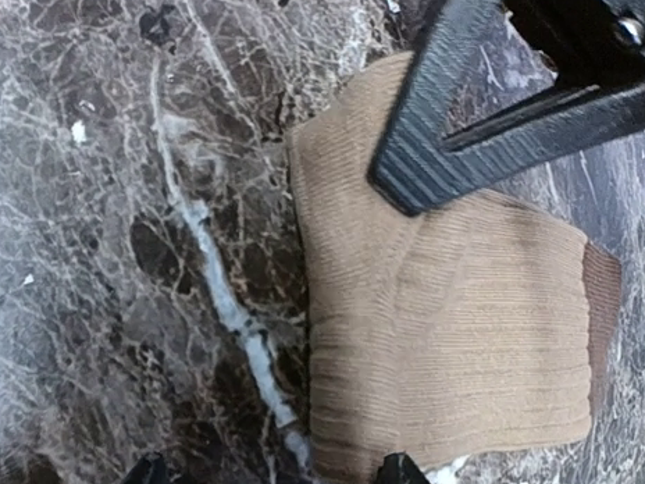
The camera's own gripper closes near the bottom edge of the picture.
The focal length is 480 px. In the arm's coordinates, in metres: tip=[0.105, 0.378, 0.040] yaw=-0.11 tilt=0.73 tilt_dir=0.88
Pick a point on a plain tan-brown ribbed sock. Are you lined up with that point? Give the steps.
Plain tan-brown ribbed sock: at (463, 320)
Where the gripper would land, going straight down: (216, 437)
Offset right in the picture ≈ 0.075 m
Offset up in the picture ≈ 0.026 m
Picture right, in the arm's axes = (cos(yaw), sin(yaw)) = (cos(-0.11), sin(-0.11)) = (0.994, -0.110)
Picture up, in the arm's axes = (-sin(yaw), cos(yaw)) = (0.110, 0.994)
Move = offset right · picture right + offset up · picture up = 0.075 · (0.994, -0.110) + 0.026 · (0.110, 0.994) = (0.077, 0.018) m
Target = tip + move = (0.105, 0.378) + (0.077, 0.018) = (0.182, 0.396) m
Distance to move = √(0.077² + 0.018²) = 0.079 m
Lined up (within 0.02 m)? 0.079 ≥ 0.02, so no
